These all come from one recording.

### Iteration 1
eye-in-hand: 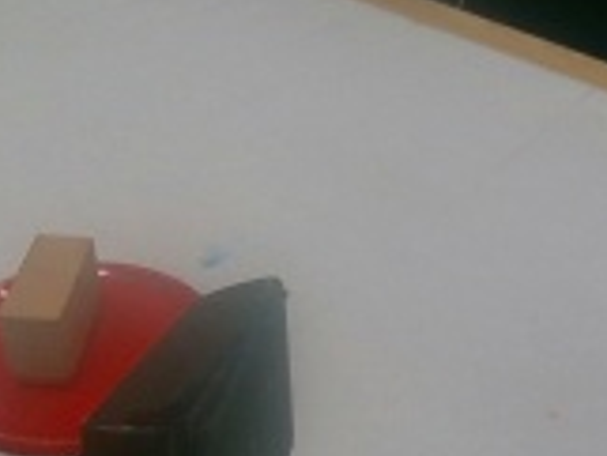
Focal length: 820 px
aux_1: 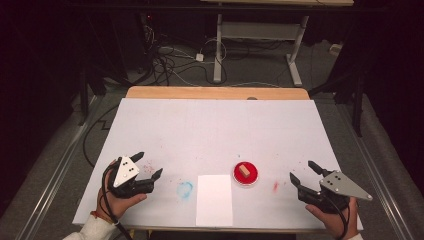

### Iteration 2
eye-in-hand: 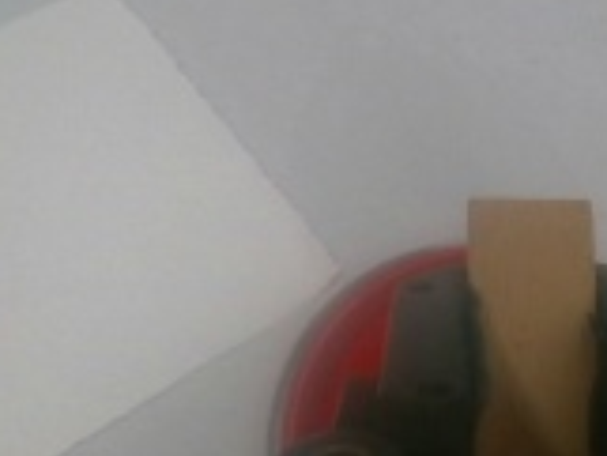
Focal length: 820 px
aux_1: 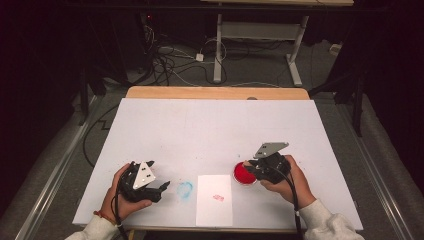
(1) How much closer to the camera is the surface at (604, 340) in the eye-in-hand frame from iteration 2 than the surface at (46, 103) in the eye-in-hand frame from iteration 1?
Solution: 30 centimetres.
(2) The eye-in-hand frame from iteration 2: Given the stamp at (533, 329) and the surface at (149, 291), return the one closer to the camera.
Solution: The stamp at (533, 329).
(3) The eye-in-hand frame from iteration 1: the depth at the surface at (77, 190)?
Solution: 33 centimetres.
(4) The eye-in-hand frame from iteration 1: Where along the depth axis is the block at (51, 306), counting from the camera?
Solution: 22 centimetres.
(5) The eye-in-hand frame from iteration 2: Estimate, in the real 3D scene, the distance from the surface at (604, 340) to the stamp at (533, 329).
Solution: 1 centimetre.
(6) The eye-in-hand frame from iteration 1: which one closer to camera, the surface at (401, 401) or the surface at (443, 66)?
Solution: The surface at (401, 401).
